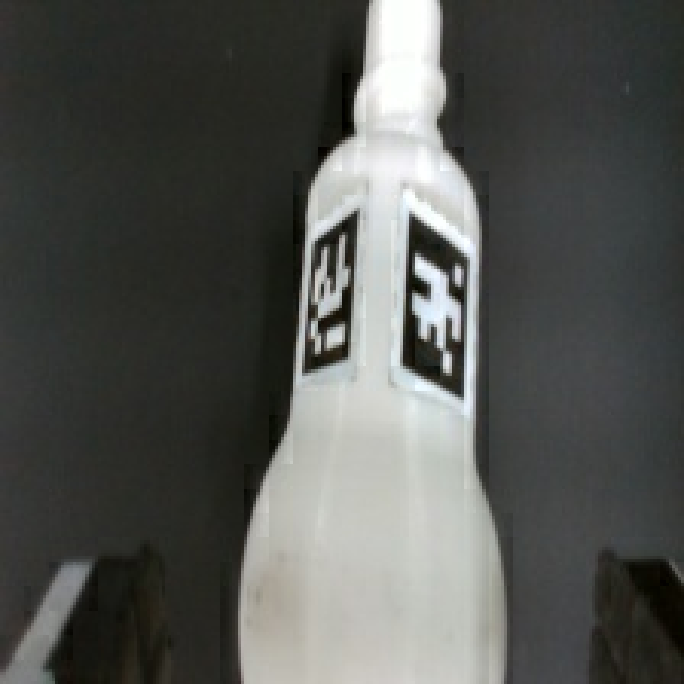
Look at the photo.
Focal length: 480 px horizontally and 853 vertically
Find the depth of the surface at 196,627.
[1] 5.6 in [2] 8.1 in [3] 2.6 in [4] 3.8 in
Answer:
1
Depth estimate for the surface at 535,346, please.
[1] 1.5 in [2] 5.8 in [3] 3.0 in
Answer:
2
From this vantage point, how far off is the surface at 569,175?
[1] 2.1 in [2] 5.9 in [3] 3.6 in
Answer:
2
